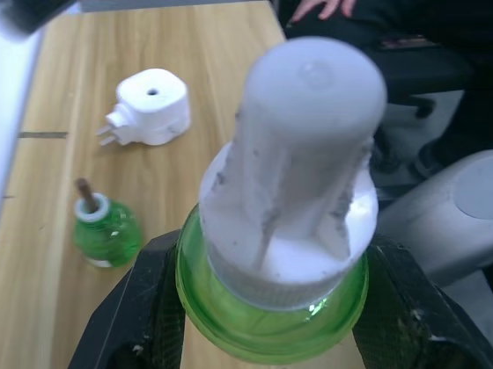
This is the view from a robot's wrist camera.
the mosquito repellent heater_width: 66 millimetres
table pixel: x=218, y=53
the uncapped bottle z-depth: 228 millimetres
